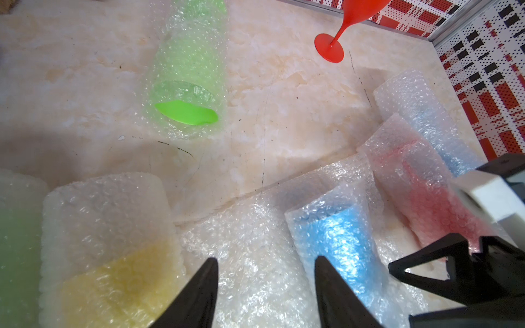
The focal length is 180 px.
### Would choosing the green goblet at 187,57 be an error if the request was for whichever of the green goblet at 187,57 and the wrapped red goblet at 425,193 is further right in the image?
yes

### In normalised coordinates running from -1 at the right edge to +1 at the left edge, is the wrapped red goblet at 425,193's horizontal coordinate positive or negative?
negative

